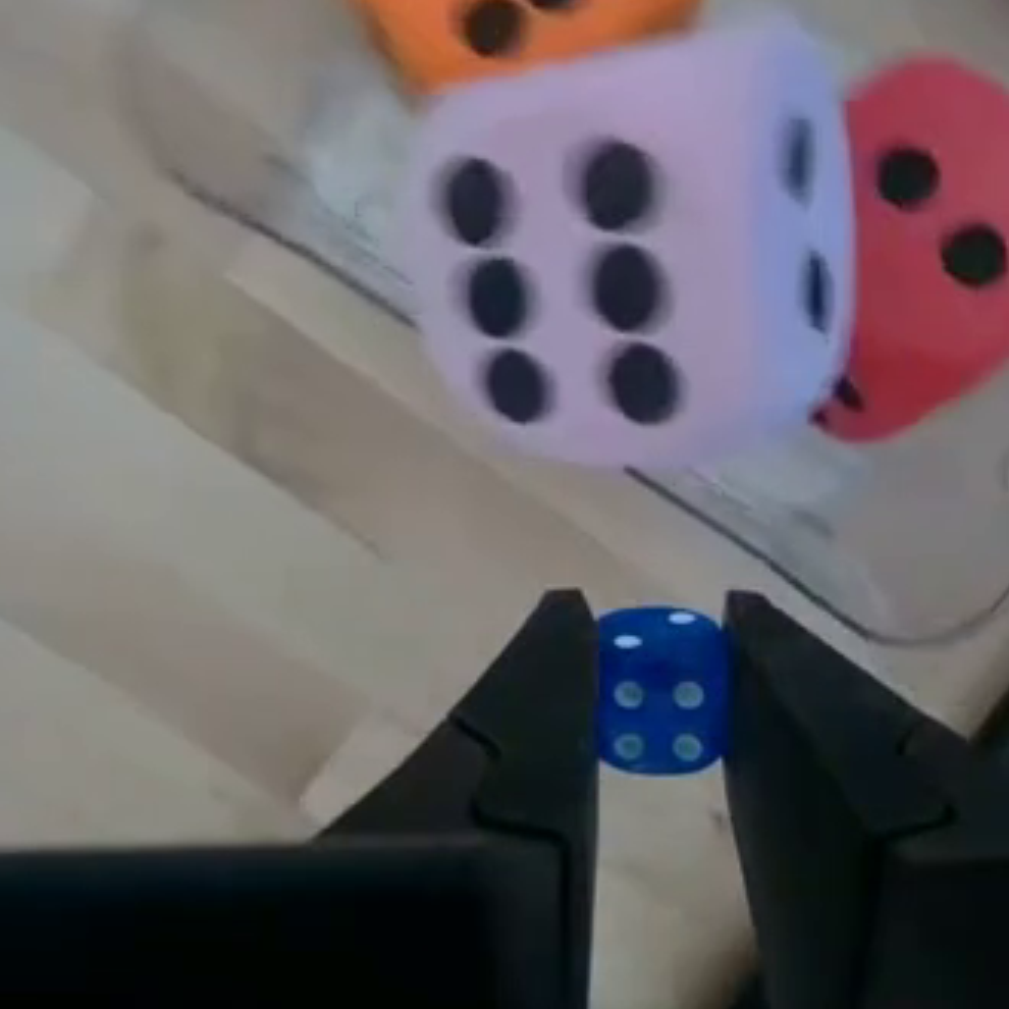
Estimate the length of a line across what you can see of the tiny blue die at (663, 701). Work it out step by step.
Real size ≈ 1.6 cm
Edge pixels: (663, 609), (663, 775)
Apparent size = 775 − 609 = 166 px
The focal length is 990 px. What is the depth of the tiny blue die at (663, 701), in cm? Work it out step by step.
Distance from the camera = focal length × real size ÷ apparent size = 990 × 1.6 ÷ 166 = 9.5 cm
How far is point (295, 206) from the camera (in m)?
0.332
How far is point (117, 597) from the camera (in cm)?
34.4
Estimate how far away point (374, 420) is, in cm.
34.3
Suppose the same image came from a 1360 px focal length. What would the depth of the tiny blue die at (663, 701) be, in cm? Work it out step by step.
Distance from the camera = focal length × real size ÷ apparent size = 1360 × 1.6 ÷ 166 = 13.1 cm
